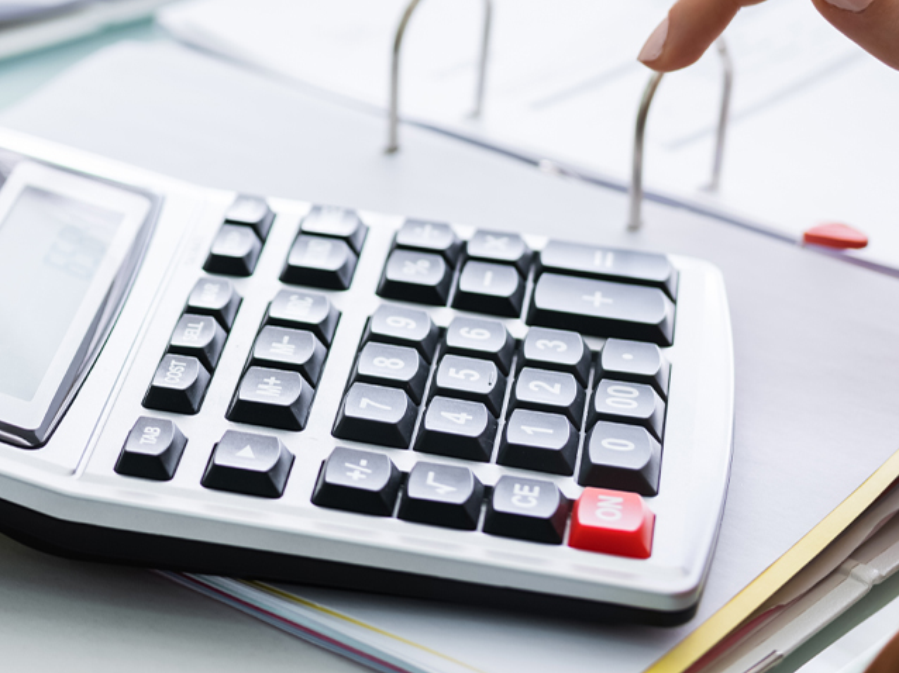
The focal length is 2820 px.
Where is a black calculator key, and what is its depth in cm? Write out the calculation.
Location: (603, 307)
Opposite edges: (533, 292), (672, 320)
Apparent size = √((672 − 533)² + (320 − 292)²) = 142 px
Physical size ≈ 2.9 cm
Depth = focal length × physical size / apparent size = 2820 × 2.9 / 142 = 57.6 cm
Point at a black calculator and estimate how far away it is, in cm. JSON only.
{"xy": [274, 380], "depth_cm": 55.0}
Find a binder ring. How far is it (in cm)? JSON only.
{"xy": [402, 33], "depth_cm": 65.3}
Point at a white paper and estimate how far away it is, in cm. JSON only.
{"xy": [596, 86], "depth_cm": 72.3}
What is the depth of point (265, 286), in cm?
58.2
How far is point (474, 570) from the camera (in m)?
0.519
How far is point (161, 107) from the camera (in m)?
0.695
